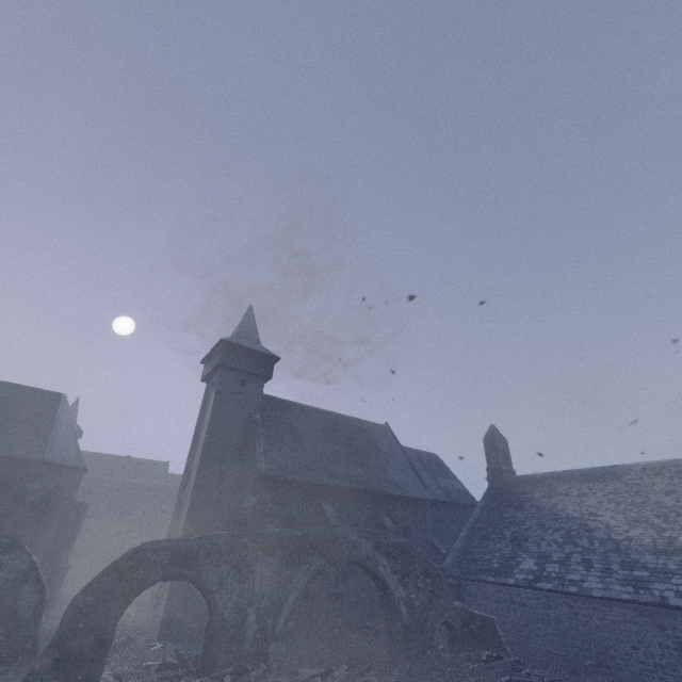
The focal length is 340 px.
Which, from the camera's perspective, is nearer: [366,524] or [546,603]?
[546,603]

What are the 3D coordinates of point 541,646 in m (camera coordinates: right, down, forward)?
(9.35, 14.21, 15.88)

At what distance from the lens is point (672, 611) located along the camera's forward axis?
13.0m

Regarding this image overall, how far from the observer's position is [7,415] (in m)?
20.6

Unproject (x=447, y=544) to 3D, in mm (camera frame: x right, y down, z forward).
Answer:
(7565, 14483, 24328)

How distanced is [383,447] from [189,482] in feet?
46.8

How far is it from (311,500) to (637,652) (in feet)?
49.0

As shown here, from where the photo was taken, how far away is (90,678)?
9711mm

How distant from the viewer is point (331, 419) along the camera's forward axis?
87.8 ft

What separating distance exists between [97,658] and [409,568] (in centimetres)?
1208

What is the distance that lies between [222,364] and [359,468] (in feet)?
37.6

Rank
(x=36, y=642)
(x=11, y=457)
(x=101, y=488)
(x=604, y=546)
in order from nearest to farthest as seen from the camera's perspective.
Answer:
1. (x=36, y=642)
2. (x=604, y=546)
3. (x=11, y=457)
4. (x=101, y=488)

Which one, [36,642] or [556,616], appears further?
[556,616]

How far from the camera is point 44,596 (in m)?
11.0

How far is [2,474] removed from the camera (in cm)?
1859

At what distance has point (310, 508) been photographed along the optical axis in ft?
62.7

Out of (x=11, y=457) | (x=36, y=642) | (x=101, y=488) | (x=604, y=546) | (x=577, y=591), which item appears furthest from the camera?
(x=101, y=488)

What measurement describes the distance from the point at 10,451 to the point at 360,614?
21.3 m

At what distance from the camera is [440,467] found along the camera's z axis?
99.7ft

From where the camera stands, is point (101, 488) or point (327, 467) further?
point (101, 488)

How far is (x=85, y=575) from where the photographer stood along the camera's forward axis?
28.9 metres

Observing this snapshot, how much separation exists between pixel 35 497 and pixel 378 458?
811 inches

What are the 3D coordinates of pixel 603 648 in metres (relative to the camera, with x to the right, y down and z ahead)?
(10.92, 12.78, 14.18)
